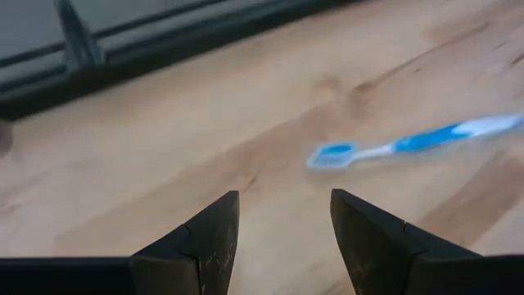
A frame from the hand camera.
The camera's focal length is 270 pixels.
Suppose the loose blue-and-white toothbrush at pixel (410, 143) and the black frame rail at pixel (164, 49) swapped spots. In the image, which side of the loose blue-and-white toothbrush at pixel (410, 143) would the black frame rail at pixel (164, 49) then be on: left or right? Right.
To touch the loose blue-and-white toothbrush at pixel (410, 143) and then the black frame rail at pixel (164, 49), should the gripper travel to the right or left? Left.
